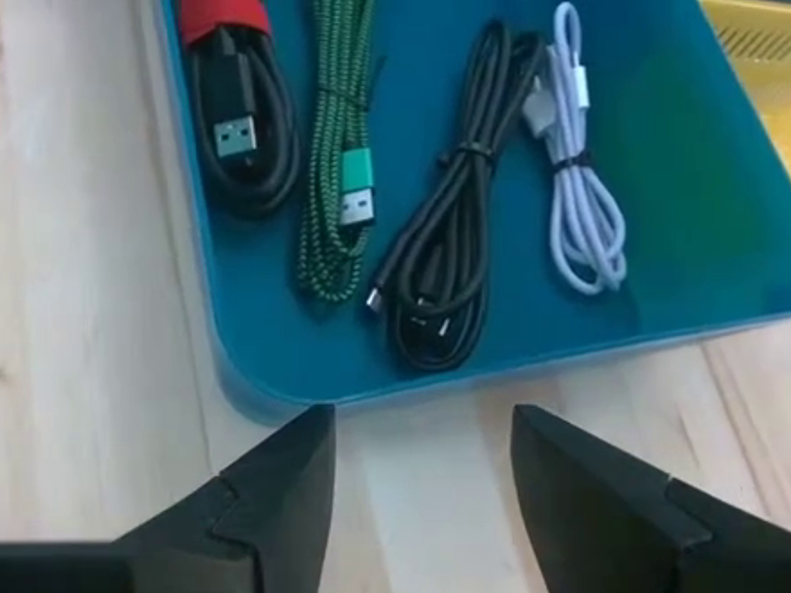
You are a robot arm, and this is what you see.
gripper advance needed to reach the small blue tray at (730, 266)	4.2 in
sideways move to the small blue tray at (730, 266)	4.6 in to the right
